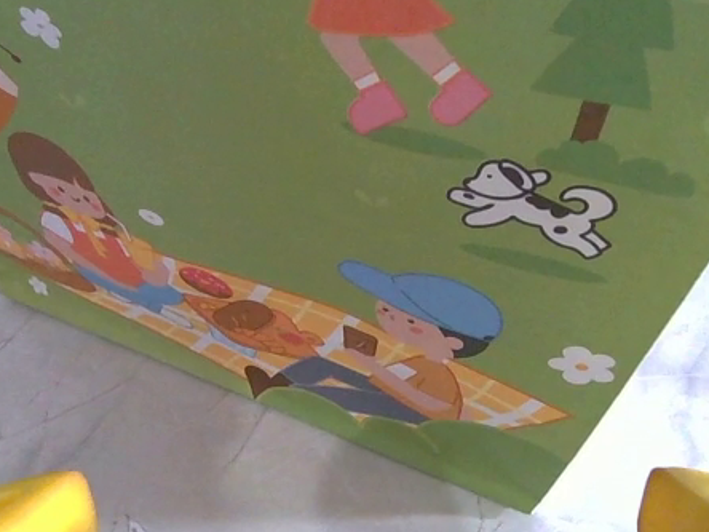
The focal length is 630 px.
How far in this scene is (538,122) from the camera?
0.092m

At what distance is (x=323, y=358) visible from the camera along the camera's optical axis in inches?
6.62

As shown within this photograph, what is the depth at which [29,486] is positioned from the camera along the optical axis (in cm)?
8.4

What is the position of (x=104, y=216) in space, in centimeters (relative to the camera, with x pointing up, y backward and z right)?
(1.2, -15.8, -6.3)

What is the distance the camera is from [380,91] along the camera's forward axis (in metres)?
0.098

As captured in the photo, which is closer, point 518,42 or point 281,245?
point 518,42

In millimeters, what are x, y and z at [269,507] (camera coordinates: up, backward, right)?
(-74, -193, -26)

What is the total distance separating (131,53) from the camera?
11.3 cm

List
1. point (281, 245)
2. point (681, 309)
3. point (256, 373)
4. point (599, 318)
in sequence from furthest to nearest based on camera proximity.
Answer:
point (681, 309) → point (256, 373) → point (281, 245) → point (599, 318)

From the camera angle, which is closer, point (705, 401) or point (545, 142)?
point (545, 142)

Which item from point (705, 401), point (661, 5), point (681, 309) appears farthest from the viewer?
point (681, 309)

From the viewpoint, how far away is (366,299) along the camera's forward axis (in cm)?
14.0

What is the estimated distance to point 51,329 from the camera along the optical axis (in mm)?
233

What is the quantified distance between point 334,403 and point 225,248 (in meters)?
0.065

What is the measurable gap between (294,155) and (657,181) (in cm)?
6.2

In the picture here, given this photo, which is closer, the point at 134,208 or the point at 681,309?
the point at 134,208

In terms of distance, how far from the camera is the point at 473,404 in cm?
15.6

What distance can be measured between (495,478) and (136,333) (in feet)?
0.408

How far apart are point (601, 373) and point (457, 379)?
1.36 inches

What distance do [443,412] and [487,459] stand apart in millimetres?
23

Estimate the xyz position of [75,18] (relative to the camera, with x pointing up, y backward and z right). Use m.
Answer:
(0.044, -0.110, -0.049)

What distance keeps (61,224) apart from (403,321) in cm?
9.9

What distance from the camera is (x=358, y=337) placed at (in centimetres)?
15.3
